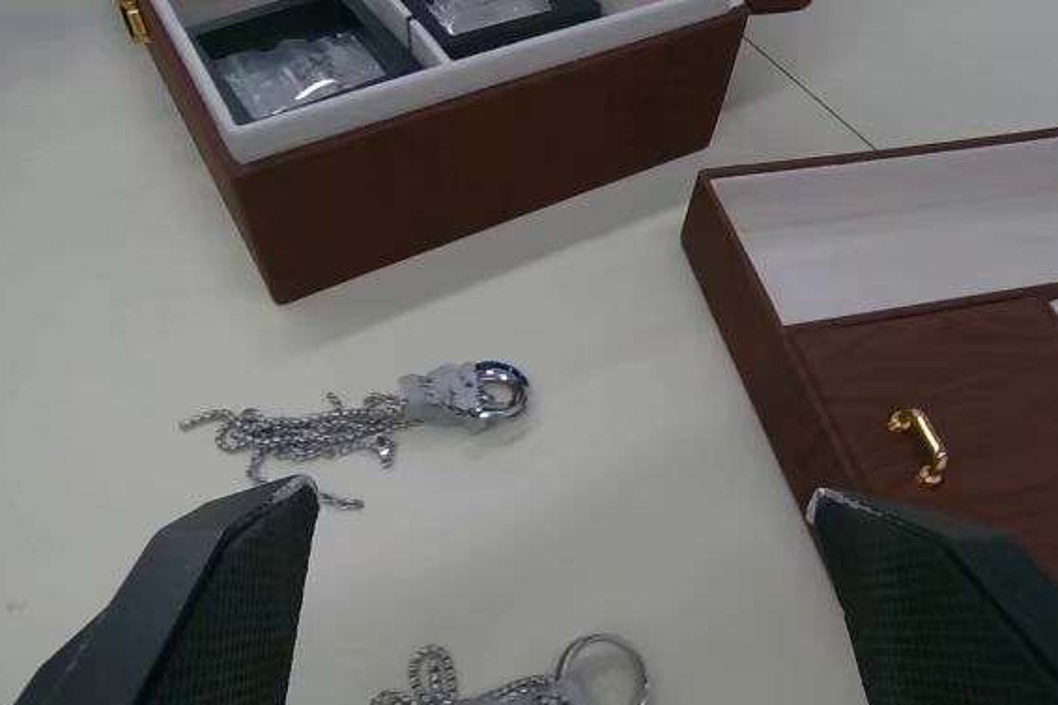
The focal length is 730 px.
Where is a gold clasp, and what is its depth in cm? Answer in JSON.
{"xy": [901, 421], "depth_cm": 17.7}
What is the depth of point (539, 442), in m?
0.204
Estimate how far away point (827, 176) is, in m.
0.226
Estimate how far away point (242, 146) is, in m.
0.184
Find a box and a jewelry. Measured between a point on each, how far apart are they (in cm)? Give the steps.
Box: at (877, 285), depth ≈ 23.6 cm
Jewelry: at (453, 393), depth ≈ 20.3 cm
Offset in the image plane ≈ 14.1 cm
Depth offset = 23.6 - 20.3 = 3.3 cm
Distance = √(offset in the image plane² + depth offset²) = √(14.1² + 3.3²) = 14.5 cm
